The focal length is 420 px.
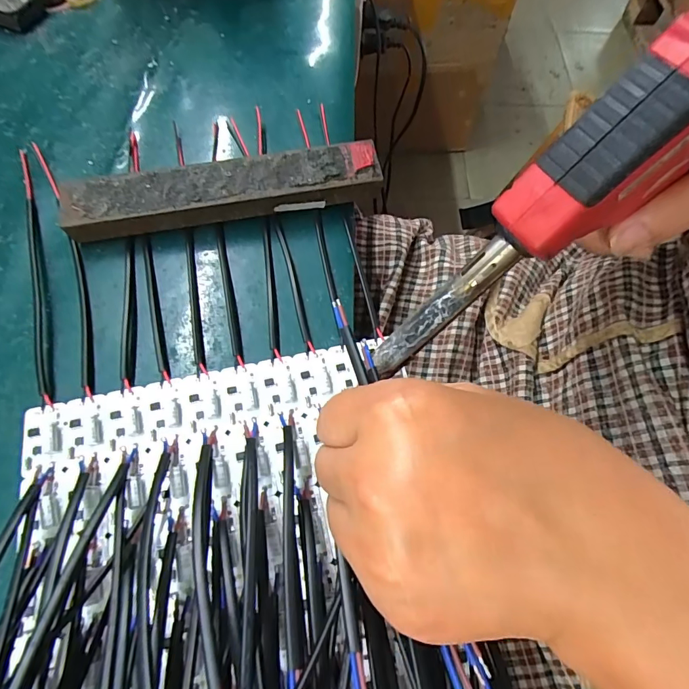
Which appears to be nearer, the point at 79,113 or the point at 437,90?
the point at 79,113

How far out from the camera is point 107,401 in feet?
0.718

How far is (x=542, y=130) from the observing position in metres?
1.394

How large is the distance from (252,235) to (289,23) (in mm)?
218

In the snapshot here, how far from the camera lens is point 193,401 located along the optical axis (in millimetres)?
220

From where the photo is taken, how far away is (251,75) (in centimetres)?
32.6

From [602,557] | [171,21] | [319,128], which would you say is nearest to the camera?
[602,557]

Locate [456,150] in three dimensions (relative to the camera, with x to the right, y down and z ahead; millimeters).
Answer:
(343, -594, 1286)

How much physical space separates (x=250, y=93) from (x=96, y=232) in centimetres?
15.9

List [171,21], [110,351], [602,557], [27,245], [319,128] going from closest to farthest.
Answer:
1. [602,557]
2. [110,351]
3. [27,245]
4. [319,128]
5. [171,21]

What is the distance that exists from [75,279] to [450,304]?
0.218 metres

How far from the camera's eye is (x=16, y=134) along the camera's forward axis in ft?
0.984

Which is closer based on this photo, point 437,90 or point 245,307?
point 245,307

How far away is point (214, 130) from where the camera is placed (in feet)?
0.988

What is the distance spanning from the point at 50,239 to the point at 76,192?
39 millimetres

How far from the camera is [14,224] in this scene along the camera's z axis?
10.52 inches

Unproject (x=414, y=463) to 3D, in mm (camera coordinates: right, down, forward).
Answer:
(20, 33, 117)

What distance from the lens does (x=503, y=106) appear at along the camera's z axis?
131.4 centimetres

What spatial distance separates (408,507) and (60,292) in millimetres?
239

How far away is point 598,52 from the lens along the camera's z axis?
1561 mm

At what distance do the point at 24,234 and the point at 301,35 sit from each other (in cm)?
26.5

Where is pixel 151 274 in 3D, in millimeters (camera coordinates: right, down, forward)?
(-118, -43, 256)

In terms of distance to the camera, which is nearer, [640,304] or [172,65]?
[640,304]
